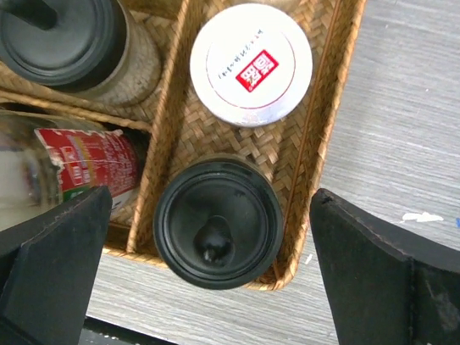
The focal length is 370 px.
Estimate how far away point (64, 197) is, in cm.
14.4
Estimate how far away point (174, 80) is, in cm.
23.4
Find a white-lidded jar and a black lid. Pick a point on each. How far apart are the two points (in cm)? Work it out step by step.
White-lidded jar: at (252, 58), depth ≈ 18.2 cm
Black lid: at (217, 217), depth ≈ 16.6 cm
Gap across the image ≈ 7.8 cm
Depth gap = 18.2 - 16.6 = 1.6 cm
Total distance = √(gap across the image² + depth gap²) = √(7.8² + 1.6²) = 8.0 cm
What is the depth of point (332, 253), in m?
0.123
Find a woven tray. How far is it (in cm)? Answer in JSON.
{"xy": [285, 147], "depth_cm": 27.7}
